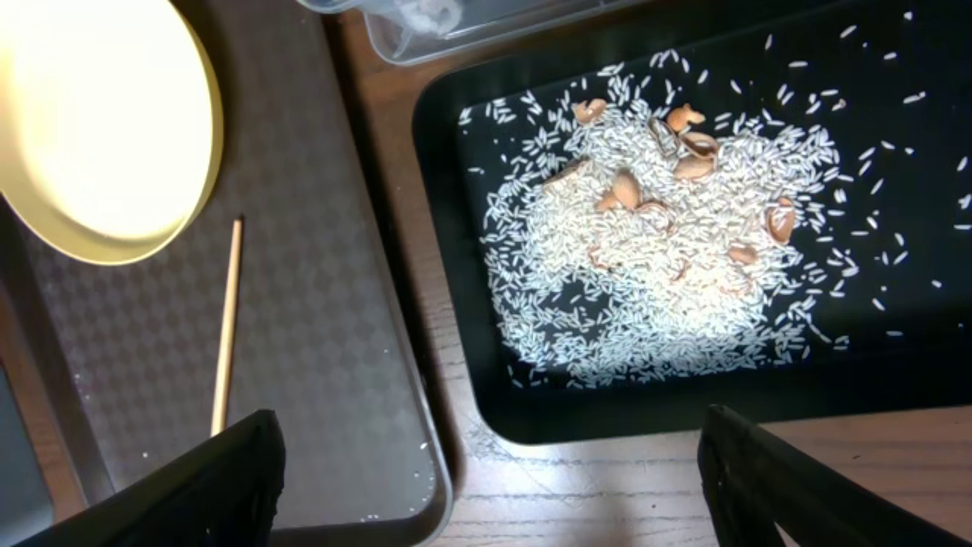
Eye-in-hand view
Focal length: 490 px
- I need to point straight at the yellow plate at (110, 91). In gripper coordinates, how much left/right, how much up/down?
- 9.5 inches to the left / 1.8 inches up
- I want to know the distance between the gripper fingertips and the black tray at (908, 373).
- 9.5 inches
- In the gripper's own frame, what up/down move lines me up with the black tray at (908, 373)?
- 2.6 inches down
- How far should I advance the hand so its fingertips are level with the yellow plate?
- 10.3 inches
